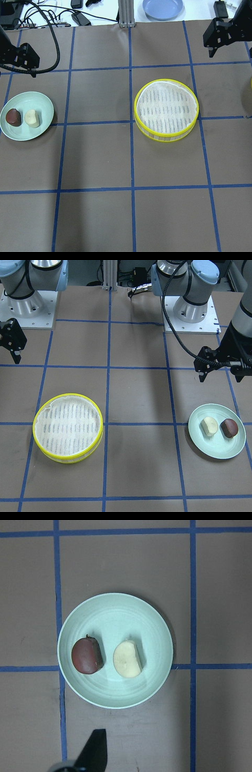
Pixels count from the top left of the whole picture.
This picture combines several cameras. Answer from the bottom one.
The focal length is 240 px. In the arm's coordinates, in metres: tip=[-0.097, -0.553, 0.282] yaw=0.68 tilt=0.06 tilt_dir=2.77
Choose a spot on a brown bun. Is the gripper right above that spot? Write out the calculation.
Brown bun: pixel (86, 655)
Going straight down, the gripper lands at: (171, 669)
Error right in the picture ≈ -0.143 m
Error up in the picture ≈ 0.031 m
Picture right, in the arm's axes = (cos(yaw), sin(yaw)) = (cos(0.68), sin(0.68)) = (0.778, 0.629)
Picture up, in the arm's axes = (-sin(yaw), cos(yaw)) = (-0.629, 0.778)
Move = error right × picture right + error up × picture up = -0.143 × (0.778, 0.629) + 0.031 × (-0.629, 0.778) = (-0.131, -0.066) m
New position = tip + move = (-0.097, -0.553) + (-0.131, -0.066) = (-0.228, -0.619) m
Distance to move = √((-0.131)² + (-0.066)²) = 0.147 m
Lined up (within 0.02 m)? 0.147 ≥ 0.02, so no
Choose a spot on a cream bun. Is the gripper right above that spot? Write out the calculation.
Cream bun: pixel (127, 658)
Going straight down, the gripper lands at: (171, 669)
Error right in the picture ≈ -0.074 m
Error up in the picture ≈ 0.025 m
Picture right, in the arm's axes = (cos(yaw), sin(yaw)) = (cos(0.68), sin(0.68)) = (0.778, 0.629)
Picture up, in the arm's axes = (-sin(yaw), cos(yaw)) = (-0.629, 0.778)
Move = error right × picture right + error up × picture up = -0.074 × (0.778, 0.629) + 0.025 × (-0.629, 0.778) = (-0.073, -0.027) m
New position = tip + move = (-0.097, -0.553) + (-0.073, -0.027) = (-0.170, -0.580) m
Distance to move = √((-0.073)² + (-0.027)²) = 0.078 m
Lined up (within 0.02 m)? 0.078 ≥ 0.02, so no
